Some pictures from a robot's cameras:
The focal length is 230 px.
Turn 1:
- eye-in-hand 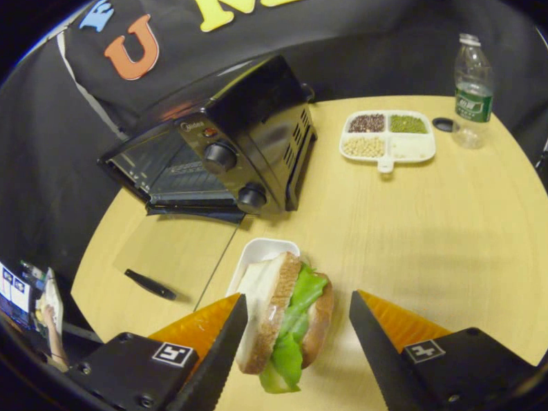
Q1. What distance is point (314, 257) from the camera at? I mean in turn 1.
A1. 0.243 metres.

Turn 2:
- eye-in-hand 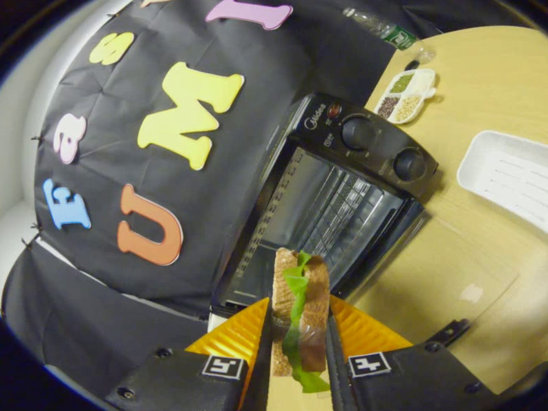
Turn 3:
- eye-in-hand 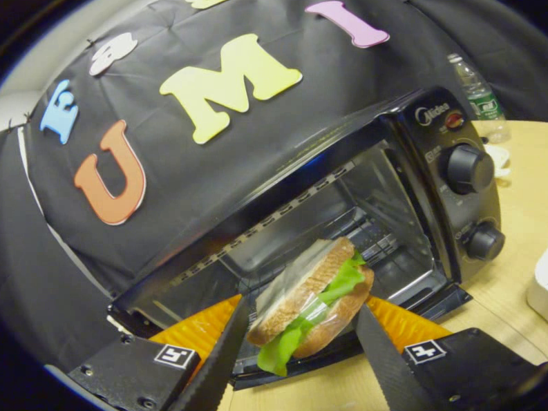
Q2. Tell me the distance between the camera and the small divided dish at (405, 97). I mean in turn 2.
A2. Its depth is about 0.314 metres.

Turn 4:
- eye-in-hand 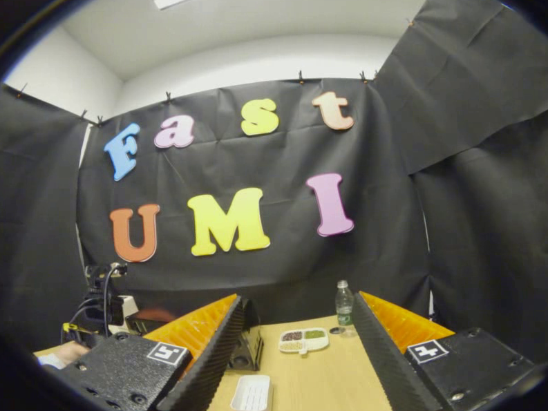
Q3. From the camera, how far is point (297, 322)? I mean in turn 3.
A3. 0.105 metres.

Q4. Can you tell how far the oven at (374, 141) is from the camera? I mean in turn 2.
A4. It's roughly 0.197 metres from the lens.

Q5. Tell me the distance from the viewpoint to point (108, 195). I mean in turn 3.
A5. About 0.527 metres.

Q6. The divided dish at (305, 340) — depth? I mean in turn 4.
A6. 0.557 metres, roughly.

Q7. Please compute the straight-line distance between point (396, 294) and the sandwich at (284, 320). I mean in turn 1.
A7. Roughly 0.129 metres.

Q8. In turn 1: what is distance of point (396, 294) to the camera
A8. 0.176 metres, roughly.

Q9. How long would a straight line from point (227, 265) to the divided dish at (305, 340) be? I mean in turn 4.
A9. ~0.464 metres

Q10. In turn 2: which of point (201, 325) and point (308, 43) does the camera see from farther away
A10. It would be point (201, 325).

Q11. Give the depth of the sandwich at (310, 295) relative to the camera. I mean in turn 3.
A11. About 0.110 metres.

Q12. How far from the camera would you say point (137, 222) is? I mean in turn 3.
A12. Estimated at 0.554 metres.

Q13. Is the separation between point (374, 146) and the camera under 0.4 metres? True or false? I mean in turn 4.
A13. false

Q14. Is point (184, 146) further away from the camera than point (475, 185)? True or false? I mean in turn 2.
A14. true

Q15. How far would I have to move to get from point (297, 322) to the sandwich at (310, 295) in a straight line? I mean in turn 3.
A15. Best guess: 0.020 metres.

